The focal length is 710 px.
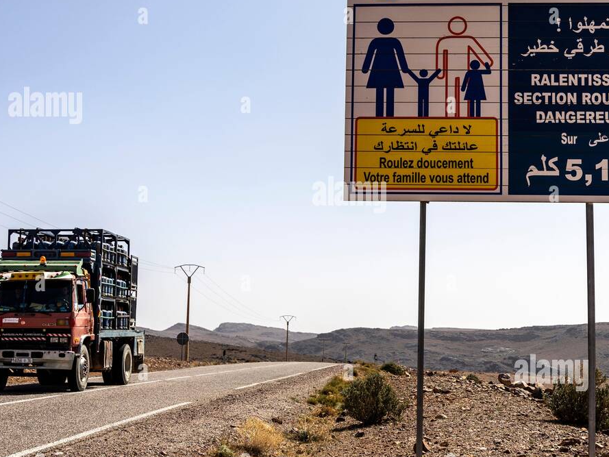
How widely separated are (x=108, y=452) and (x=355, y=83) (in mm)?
6382

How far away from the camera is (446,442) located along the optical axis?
11739 mm

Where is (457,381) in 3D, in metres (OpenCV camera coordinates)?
(5.84, 5.83, 26.65)

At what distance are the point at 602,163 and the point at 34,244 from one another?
1684 cm

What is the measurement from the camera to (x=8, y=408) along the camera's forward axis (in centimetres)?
1490

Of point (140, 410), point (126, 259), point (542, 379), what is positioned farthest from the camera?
point (542, 379)

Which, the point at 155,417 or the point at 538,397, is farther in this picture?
the point at 538,397

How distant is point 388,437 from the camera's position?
12968mm

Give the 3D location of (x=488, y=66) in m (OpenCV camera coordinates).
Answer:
(2.73, -2.40, 10.33)

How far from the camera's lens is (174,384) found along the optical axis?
23109mm

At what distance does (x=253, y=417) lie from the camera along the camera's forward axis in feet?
48.6

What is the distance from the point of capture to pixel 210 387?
2234cm

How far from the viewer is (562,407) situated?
48.2 feet

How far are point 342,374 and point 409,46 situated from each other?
78.1 ft

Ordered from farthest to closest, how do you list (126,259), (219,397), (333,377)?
(333,377)
(126,259)
(219,397)

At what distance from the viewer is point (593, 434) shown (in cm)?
935

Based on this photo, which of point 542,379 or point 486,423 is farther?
point 542,379

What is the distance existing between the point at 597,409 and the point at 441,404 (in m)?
4.94

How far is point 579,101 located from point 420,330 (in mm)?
4166

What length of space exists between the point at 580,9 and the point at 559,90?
1.28 meters

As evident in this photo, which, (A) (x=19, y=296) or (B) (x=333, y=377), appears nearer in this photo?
(A) (x=19, y=296)

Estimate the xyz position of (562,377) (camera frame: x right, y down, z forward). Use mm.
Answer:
(7648, 4404, 20470)

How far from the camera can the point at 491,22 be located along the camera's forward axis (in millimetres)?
10282
